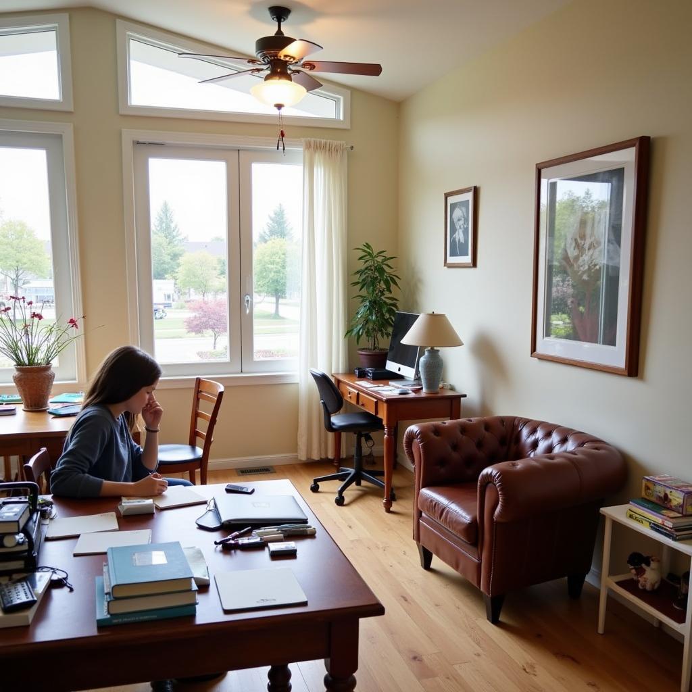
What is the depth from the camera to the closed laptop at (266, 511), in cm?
189.4
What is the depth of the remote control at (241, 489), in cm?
213.9
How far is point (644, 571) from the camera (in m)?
2.566
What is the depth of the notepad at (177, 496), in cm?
205.3
